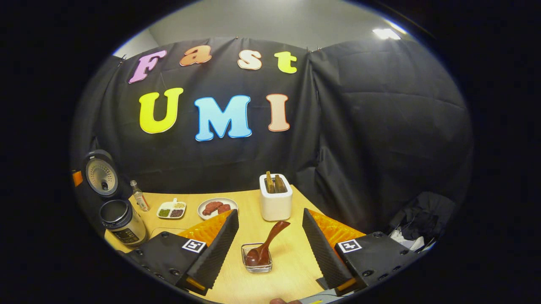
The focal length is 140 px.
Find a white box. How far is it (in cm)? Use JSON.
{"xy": [275, 202], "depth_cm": 48.7}
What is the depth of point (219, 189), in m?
0.851
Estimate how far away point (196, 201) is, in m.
0.634
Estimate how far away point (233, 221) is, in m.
0.123
